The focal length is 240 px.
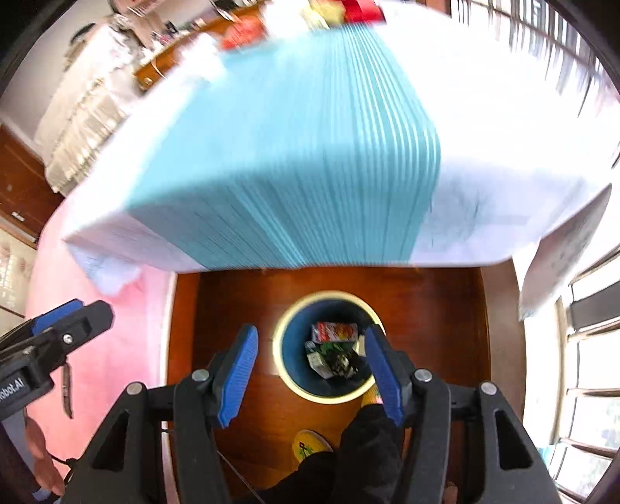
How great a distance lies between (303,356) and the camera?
0.600 m

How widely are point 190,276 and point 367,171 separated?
2.332 ft

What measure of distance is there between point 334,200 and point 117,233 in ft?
0.711

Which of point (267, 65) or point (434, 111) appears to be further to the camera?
point (267, 65)

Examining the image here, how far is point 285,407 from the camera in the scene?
0.668 m

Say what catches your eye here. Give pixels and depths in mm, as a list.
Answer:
- table (294, 154): 111 mm
- round bin (279, 356): 484 mm

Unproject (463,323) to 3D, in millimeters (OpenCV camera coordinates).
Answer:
(480, 176, 622)

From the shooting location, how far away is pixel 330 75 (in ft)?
0.438

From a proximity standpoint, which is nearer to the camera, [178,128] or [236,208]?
[236,208]

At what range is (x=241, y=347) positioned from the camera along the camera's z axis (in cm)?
9.4

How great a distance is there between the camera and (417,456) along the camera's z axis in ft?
0.133

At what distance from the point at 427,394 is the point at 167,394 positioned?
8.8 cm

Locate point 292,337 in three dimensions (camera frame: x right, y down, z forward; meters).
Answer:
(-0.044, 0.169, 0.555)

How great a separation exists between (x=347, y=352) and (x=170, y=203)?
24.09 inches

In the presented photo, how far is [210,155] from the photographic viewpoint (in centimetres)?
12.8

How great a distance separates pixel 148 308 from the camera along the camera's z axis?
48.1 cm

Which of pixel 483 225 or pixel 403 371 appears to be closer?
pixel 403 371

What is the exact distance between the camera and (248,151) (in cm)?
11.9
